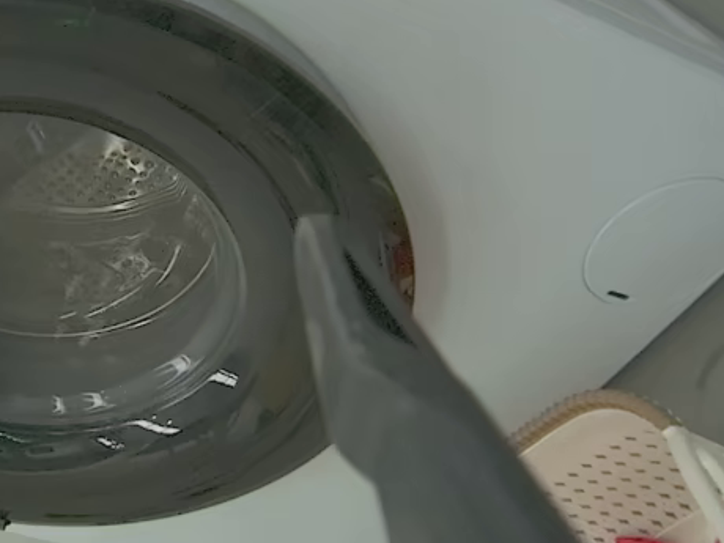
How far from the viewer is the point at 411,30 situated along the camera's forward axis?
1.462 feet

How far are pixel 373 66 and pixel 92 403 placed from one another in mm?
359

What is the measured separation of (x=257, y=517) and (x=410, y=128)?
1.357ft

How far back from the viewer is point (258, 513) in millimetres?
730

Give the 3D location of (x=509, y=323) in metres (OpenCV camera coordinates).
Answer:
(0.100, 0.036, 0.622)

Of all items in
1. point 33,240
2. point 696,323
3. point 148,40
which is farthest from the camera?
point 696,323

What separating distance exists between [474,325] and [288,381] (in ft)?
0.484

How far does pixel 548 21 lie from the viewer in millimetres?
465

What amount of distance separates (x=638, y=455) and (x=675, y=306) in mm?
125

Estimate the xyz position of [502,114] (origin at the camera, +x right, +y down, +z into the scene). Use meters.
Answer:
(0.080, -0.094, 0.499)

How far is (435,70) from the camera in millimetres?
466

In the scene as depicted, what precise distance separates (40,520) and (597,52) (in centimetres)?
53.7

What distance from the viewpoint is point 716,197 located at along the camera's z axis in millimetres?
586

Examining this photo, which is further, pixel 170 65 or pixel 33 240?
pixel 33 240

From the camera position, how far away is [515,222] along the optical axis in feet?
1.833

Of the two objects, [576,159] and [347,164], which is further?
[576,159]

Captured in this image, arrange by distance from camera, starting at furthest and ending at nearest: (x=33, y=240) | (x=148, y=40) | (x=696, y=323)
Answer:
1. (x=696, y=323)
2. (x=33, y=240)
3. (x=148, y=40)

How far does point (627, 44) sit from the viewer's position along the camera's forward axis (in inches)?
19.22

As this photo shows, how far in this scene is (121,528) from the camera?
2.324 ft

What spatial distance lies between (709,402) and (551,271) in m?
0.164

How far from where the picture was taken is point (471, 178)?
52.4cm

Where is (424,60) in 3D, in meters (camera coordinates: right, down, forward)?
(0.034, -0.120, 0.460)

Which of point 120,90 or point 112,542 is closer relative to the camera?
point 120,90
